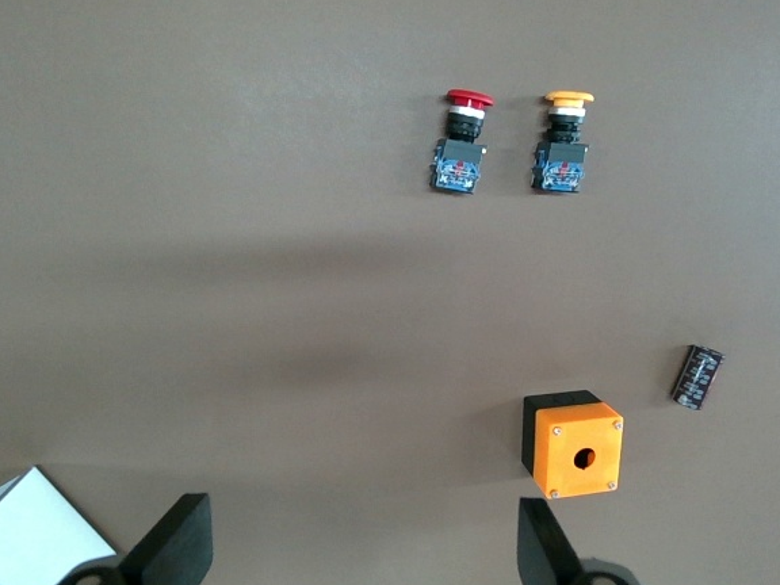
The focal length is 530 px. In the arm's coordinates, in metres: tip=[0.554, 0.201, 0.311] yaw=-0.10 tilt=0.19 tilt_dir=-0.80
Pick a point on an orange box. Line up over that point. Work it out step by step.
Orange box: pixel (576, 447)
Spot straight below the gripper: (335, 304)
Gap right in the image ≈ 0.211 m
Gap up in the image ≈ -0.133 m
Image right, in the arm's axes = (cos(yaw), sin(yaw)) = (cos(-0.10), sin(-0.10)) = (0.995, -0.100)
Image up, in the arm's axes = (-sin(yaw), cos(yaw)) = (0.100, 0.995)
Move = gap right × image right + gap up × image up = 0.211 × (0.995, -0.100) + (-0.133) × (0.100, 0.995) = (0.197, -0.153) m
New position = tip + move = (0.554, 0.201) + (0.197, -0.153) = (0.751, 0.048) m
Distance to move = √(0.197² + (-0.153)²) = 0.249 m
Lined up before the move (within 0.02 m)? 0.249 ≥ 0.02, so no
